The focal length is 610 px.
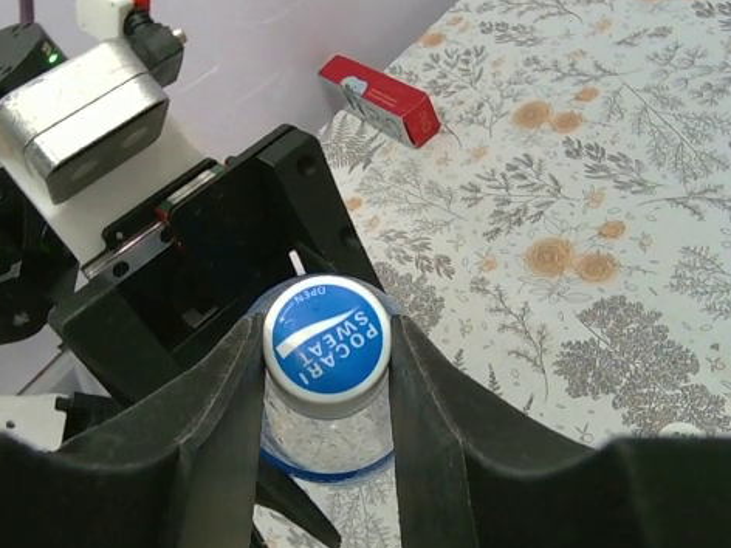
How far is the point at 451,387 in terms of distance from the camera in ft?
0.324

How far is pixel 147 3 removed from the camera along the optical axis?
0.576ft

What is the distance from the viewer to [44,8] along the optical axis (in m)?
0.573

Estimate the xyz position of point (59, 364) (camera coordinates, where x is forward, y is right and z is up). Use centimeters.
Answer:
(75.4, -38.8, -11.5)

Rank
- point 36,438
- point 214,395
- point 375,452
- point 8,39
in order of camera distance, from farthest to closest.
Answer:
point 36,438, point 8,39, point 375,452, point 214,395

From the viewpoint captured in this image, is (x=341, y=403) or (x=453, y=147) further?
(x=453, y=147)

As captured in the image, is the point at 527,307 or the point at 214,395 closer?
the point at 214,395

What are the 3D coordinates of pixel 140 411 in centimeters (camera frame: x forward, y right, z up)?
(8.7, -3.3, -2.0)

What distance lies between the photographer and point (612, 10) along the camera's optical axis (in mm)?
666

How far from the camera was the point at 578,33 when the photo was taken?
2.199 ft

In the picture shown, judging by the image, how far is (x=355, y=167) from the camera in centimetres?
70.9

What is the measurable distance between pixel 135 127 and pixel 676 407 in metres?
0.392

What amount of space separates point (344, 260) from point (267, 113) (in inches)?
23.20

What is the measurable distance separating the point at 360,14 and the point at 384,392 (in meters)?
0.733

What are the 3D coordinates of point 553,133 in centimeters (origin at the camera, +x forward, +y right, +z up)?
(60.3, 18.5, 13.8)

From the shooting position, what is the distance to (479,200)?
1.963 feet

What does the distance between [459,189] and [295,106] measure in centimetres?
28.7

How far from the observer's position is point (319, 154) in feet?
0.726

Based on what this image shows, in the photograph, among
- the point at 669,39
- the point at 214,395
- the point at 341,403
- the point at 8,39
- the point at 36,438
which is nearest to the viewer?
the point at 214,395

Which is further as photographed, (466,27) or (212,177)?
(466,27)

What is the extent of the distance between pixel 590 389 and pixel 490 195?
219 millimetres

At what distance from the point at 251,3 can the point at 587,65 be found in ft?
1.253

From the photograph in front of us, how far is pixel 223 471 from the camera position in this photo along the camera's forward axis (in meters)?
0.088
